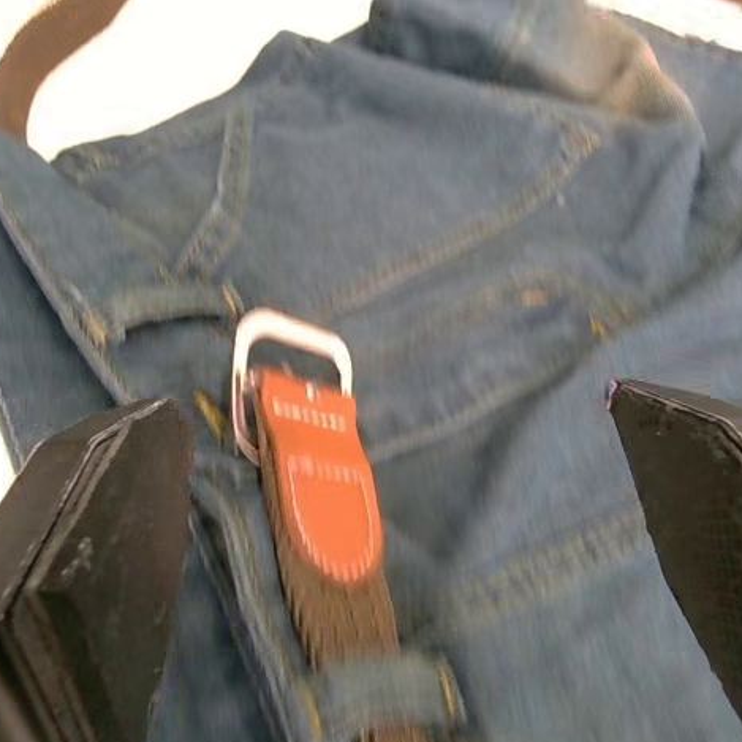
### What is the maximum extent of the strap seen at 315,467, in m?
~0.074 meters

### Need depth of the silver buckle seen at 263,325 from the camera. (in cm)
~20.5 centimeters

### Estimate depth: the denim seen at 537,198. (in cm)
~26.1 centimeters

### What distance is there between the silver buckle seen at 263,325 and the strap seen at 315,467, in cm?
~6.2 centimeters

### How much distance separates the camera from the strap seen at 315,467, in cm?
~16.3 centimeters

